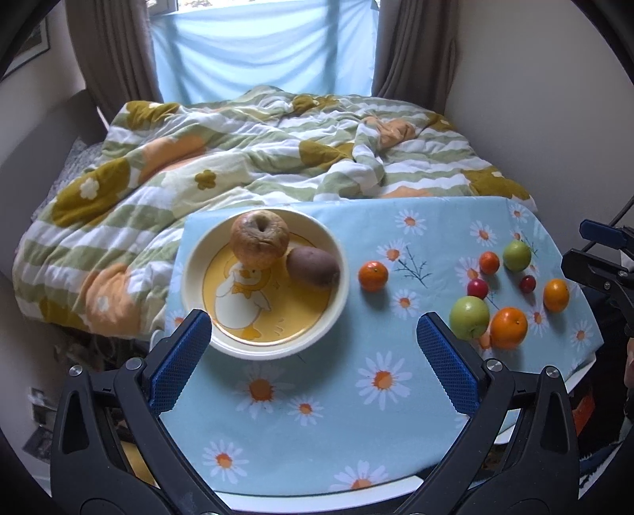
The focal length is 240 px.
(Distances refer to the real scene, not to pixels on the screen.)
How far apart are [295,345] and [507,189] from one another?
733mm

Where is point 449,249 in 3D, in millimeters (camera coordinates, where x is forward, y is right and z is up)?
(339, 208, -11)

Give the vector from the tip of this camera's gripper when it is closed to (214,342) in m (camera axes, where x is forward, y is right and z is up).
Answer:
(0.089, -0.103, -0.068)

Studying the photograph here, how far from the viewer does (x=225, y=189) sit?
0.67m

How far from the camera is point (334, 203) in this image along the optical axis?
391 mm

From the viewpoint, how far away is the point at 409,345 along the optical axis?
256 millimetres

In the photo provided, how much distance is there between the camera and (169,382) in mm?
64

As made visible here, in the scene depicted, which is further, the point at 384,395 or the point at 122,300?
the point at 122,300

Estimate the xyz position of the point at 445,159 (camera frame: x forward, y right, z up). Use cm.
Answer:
(79.3, 49.1, 31.4)

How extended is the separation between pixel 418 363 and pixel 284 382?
154 millimetres

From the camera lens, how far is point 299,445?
0.19 metres

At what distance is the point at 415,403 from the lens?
21.2 centimetres

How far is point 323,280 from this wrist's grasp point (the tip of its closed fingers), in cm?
13.7

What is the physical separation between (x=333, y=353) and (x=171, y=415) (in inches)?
8.23

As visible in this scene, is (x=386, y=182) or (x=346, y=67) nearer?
(x=386, y=182)

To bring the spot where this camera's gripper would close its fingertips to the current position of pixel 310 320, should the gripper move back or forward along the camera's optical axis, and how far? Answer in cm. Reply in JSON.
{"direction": "forward", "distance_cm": 13.7}

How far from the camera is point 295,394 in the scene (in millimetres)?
223

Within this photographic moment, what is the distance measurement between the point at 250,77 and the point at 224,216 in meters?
1.25

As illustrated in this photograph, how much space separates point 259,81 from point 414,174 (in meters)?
1.08

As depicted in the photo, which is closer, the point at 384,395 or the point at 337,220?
the point at 384,395

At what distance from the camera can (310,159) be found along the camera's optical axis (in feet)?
2.36

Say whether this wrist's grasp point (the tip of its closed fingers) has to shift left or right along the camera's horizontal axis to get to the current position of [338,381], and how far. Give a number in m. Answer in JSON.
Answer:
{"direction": "right", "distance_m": 0.025}

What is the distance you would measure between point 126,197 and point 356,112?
96.2 cm

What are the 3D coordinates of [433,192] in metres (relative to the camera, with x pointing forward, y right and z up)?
(0.630, 0.336, 0.143)

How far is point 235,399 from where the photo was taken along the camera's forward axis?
215mm

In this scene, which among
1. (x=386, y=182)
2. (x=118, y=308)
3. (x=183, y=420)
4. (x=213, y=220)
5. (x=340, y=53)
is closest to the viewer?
(x=183, y=420)

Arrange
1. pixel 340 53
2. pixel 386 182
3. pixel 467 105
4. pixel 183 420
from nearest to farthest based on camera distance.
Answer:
pixel 183 420
pixel 386 182
pixel 467 105
pixel 340 53
